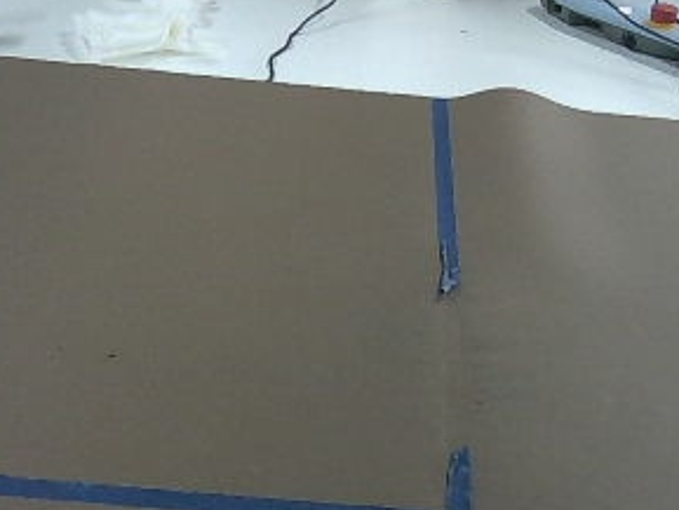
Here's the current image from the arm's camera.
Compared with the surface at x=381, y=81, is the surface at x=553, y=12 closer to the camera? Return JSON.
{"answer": false}
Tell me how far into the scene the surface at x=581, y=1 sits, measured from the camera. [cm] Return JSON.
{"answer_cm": 120.8}
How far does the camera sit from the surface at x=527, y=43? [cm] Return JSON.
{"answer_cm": 115.7}
